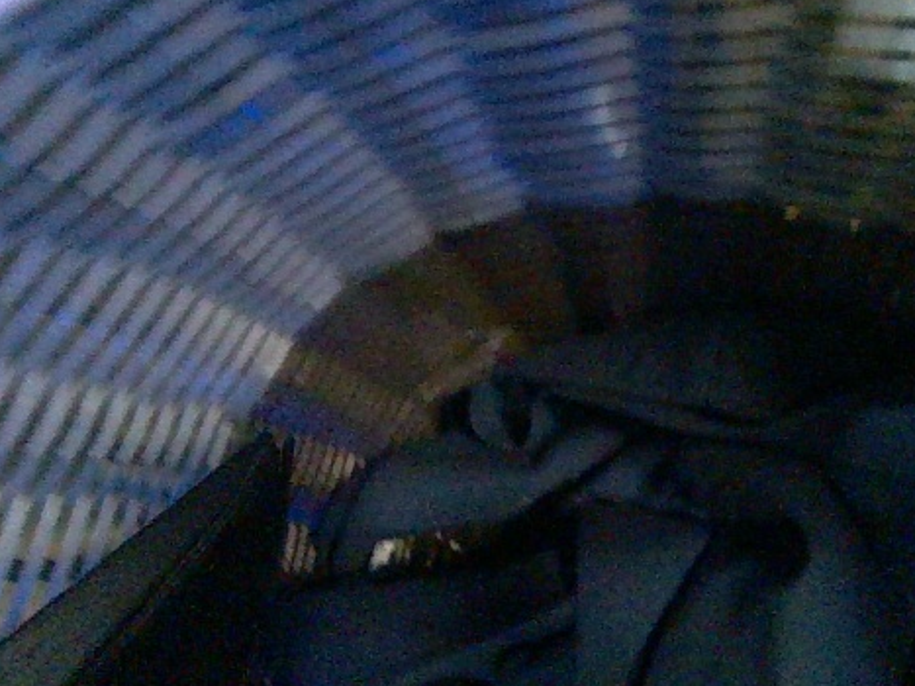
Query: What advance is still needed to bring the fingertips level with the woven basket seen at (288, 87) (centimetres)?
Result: 10.2 centimetres
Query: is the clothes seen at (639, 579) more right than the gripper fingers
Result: Yes
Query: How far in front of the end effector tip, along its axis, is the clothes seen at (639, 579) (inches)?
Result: 3.3 inches
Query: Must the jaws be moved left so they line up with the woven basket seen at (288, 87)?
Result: Yes
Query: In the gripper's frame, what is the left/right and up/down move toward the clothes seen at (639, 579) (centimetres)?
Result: 2.8 centimetres right, 13.3 centimetres down
